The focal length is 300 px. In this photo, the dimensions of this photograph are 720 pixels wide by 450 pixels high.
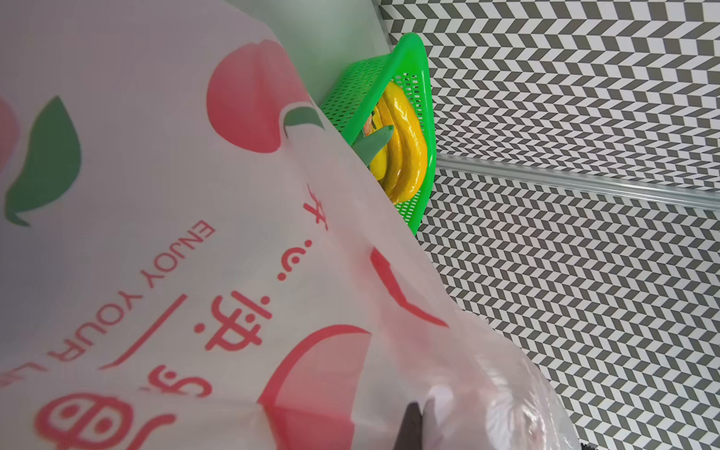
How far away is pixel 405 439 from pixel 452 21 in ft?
1.91

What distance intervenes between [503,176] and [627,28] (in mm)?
489

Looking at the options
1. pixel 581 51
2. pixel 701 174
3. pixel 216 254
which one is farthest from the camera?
pixel 701 174

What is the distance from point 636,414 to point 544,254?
40.8 centimetres

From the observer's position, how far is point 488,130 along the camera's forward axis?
73.6 cm

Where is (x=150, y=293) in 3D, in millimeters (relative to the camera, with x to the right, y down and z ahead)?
(-69, 22, 114)

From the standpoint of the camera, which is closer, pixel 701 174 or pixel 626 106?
pixel 626 106

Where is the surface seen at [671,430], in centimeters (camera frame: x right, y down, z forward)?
(71.1, 44.1, 57.6)

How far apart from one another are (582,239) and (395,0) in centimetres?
70.3

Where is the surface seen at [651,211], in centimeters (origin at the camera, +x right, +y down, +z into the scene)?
(76.0, -3.6, 69.2)

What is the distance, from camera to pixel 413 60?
16.03 inches

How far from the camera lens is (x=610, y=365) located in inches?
25.89

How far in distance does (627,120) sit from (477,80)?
0.30 m

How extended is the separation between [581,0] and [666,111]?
0.946 ft

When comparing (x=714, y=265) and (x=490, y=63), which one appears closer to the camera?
(x=490, y=63)

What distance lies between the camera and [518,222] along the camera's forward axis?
83.1cm

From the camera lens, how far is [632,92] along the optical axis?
18.94 inches

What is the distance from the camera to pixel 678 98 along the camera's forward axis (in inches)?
17.89

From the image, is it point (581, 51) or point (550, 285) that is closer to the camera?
point (581, 51)

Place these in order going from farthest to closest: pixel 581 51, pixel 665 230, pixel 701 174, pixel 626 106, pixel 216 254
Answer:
pixel 665 230 → pixel 701 174 → pixel 626 106 → pixel 581 51 → pixel 216 254

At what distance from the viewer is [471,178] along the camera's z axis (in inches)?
36.17

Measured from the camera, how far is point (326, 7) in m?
0.41

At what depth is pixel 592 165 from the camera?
2.313 ft
